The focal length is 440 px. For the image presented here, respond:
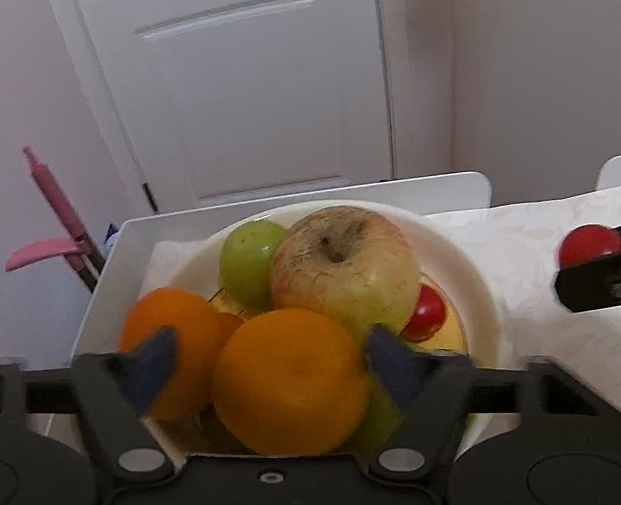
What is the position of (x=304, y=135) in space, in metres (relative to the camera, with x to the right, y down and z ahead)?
(-0.013, -0.331, 1.227)

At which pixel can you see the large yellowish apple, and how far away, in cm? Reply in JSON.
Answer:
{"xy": [343, 276], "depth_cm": 18.8}

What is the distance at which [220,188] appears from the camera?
132.9 centimetres

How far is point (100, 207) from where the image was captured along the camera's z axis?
3.685 feet

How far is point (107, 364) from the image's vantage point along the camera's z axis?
0.098 m

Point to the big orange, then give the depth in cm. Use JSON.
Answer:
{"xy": [290, 383], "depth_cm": 13.6}

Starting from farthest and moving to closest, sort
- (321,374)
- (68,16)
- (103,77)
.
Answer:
(103,77) > (68,16) > (321,374)

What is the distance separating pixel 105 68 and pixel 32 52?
0.240 meters

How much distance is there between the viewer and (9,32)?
2.349 feet

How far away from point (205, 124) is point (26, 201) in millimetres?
553

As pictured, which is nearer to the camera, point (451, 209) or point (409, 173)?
point (451, 209)

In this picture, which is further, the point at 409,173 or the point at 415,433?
the point at 409,173

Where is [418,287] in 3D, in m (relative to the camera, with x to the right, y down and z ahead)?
(0.051, 0.017, 0.204)

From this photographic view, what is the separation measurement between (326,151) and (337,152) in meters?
0.036

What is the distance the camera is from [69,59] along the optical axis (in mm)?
975

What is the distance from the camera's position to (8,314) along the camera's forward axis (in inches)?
27.56

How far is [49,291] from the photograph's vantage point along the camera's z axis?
33.49 inches

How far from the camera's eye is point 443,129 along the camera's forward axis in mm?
1235

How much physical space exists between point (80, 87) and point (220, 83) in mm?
396

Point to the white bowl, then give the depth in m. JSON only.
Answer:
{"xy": [473, 272], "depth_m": 0.241}
